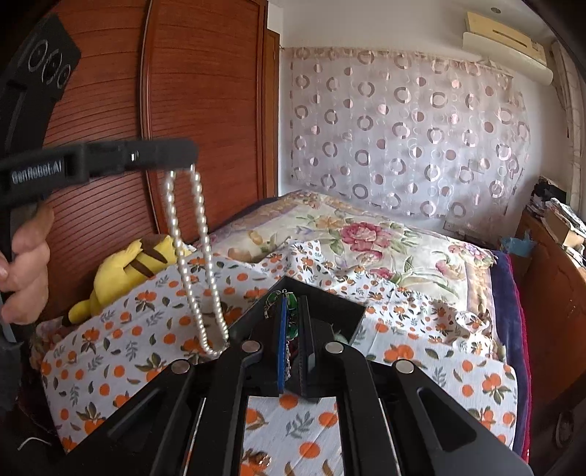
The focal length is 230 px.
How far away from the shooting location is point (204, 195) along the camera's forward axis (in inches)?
40.88

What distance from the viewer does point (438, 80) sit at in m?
1.154

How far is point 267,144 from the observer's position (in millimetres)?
1308

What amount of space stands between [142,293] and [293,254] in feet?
1.753

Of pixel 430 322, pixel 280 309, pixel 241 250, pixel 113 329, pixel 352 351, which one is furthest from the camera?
pixel 241 250

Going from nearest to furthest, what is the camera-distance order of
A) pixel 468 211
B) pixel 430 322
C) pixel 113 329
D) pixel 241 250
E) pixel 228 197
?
1. pixel 113 329
2. pixel 430 322
3. pixel 241 250
4. pixel 228 197
5. pixel 468 211

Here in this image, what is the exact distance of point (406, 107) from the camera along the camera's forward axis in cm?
143.0

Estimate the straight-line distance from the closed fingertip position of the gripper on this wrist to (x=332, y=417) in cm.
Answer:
17.4

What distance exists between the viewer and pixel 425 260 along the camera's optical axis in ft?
2.997

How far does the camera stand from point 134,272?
52.5 cm

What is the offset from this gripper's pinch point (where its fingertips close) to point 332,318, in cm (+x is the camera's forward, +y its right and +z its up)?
(16.7, 5.5, -6.2)

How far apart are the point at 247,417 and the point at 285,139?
237.1 centimetres

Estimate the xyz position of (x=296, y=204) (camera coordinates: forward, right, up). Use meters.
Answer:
(1.342, 0.031, 0.257)

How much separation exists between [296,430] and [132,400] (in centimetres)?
21.2

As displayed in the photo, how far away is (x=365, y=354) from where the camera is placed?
0.882 feet

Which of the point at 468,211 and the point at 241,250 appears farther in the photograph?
the point at 468,211

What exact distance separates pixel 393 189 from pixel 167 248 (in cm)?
185.4

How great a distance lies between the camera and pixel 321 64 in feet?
5.223

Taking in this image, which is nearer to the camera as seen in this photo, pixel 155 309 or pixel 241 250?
pixel 155 309

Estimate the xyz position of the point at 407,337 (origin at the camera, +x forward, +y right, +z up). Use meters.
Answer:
(0.284, 0.172, -0.135)

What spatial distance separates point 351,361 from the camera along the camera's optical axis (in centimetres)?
7.0

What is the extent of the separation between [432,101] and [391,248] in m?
1.393

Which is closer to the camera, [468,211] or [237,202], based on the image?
[237,202]

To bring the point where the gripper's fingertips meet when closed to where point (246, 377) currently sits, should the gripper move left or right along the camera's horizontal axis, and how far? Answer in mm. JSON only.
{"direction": "left", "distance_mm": 17}

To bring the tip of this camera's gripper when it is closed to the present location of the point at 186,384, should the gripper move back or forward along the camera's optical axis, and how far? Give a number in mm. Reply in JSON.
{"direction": "back", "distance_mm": 70}

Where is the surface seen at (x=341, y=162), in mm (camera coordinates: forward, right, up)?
(1986, 468, 795)

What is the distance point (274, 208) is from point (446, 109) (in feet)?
5.306
